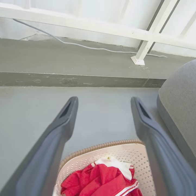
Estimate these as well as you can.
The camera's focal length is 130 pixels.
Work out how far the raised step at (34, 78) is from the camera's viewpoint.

Depth: 0.544 m.

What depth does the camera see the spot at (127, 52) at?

It's 0.844 m away.

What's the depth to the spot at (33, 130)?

Roughly 0.455 m from the viewpoint.

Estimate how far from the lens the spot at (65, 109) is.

I'd estimate 0.096 m.

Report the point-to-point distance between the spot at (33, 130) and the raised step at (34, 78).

They're about 0.215 m apart.

